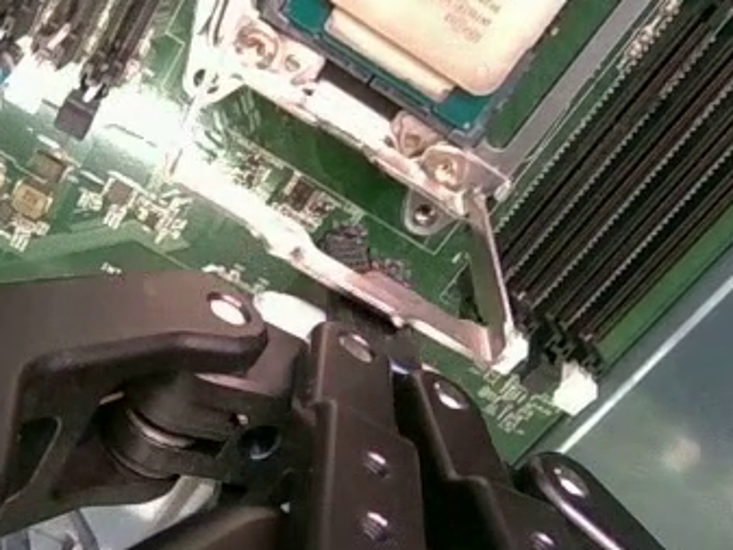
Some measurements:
the spot at pixel (501, 125) depth (from camera) - 189 millimetres
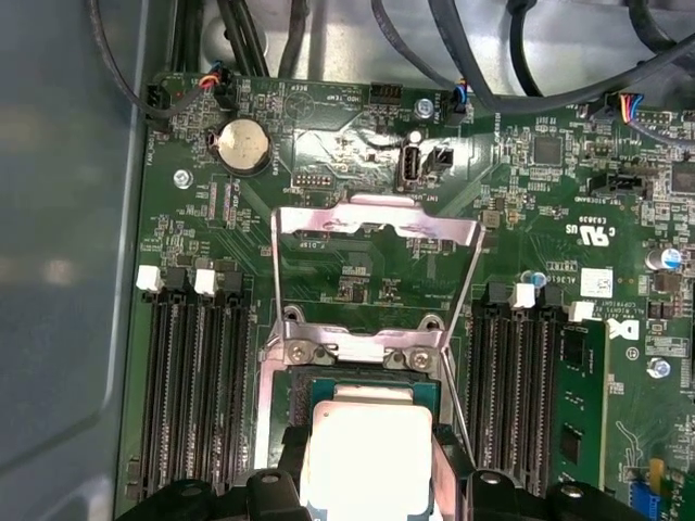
the spot at pixel (185, 495) depth (from camera) - 97 millimetres
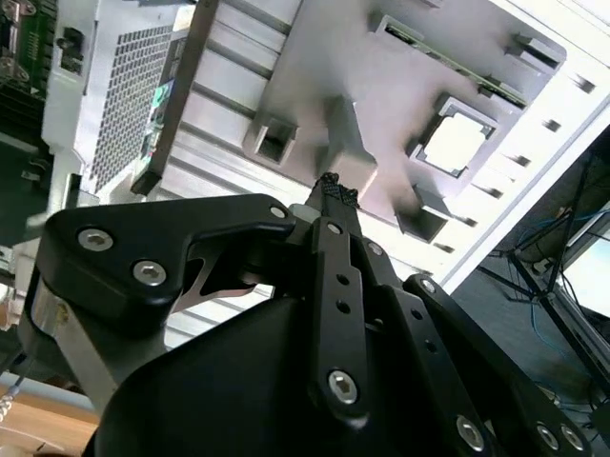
the spot at pixel (451, 33) depth (from camera) - 306 millimetres
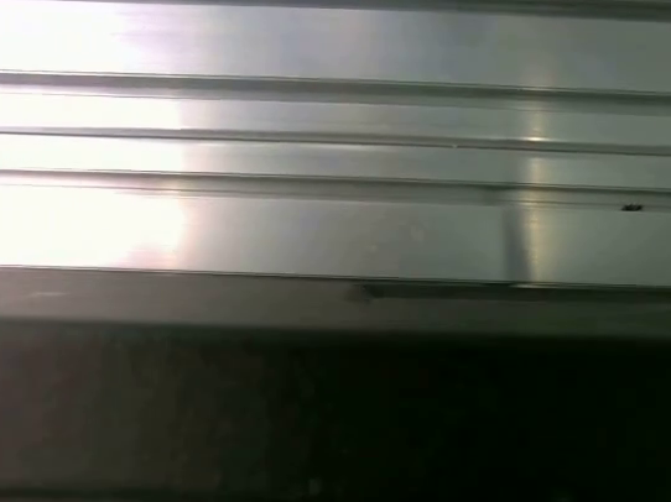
the spot at pixel (296, 129) depth (from camera) - 203 millimetres
